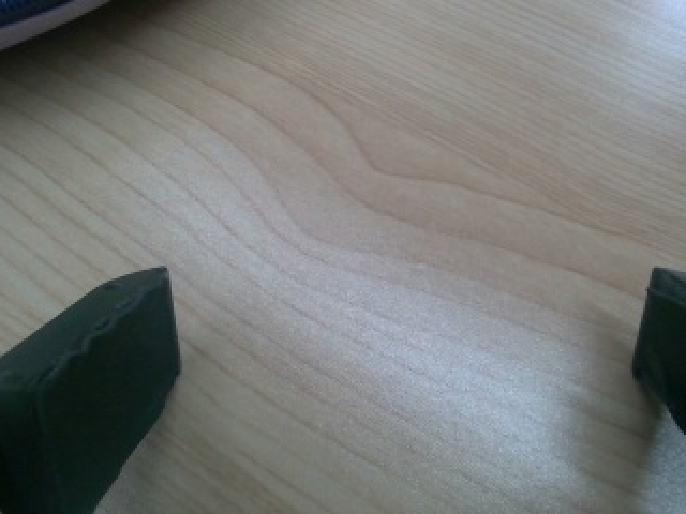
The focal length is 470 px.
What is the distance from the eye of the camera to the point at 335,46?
14.0 cm

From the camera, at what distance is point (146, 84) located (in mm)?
136

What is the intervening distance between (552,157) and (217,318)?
92 mm

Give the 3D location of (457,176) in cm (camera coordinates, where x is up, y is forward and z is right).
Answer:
(2.0, 11.7, 2.9)

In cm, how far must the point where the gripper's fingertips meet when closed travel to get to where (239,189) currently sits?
4.6

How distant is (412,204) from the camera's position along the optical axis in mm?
114

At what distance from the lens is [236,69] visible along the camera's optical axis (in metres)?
0.137

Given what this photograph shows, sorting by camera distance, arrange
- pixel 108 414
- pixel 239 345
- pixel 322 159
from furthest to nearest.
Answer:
1. pixel 322 159
2. pixel 239 345
3. pixel 108 414

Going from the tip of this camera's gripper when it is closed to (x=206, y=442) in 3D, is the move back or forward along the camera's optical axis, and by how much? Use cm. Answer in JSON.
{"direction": "back", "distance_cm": 2.0}

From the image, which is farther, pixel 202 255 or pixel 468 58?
pixel 468 58

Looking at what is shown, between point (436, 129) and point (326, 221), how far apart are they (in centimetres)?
4.0

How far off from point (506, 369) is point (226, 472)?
5.9cm

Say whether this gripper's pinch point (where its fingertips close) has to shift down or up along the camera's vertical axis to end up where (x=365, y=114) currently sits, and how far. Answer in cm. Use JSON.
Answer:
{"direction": "up", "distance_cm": 4.5}

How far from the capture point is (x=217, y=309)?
10.4 cm

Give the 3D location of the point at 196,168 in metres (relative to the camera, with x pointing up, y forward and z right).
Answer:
(0.023, 0.121, -0.038)

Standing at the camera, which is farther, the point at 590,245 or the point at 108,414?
the point at 590,245

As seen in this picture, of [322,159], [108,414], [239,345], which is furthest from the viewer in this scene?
[322,159]

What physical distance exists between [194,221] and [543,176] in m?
0.087

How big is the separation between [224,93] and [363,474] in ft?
0.345

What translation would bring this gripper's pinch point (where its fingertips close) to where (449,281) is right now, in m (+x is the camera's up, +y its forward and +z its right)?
(0.001, -0.008, 0.010)

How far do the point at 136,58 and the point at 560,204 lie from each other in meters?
0.127

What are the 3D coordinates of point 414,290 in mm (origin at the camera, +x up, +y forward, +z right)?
(-7, 104, 16)

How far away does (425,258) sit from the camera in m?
0.107

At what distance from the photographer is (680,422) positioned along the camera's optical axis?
0.236 ft

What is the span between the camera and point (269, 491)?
87 mm

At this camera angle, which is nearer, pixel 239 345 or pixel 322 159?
pixel 239 345

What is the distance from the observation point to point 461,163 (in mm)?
118
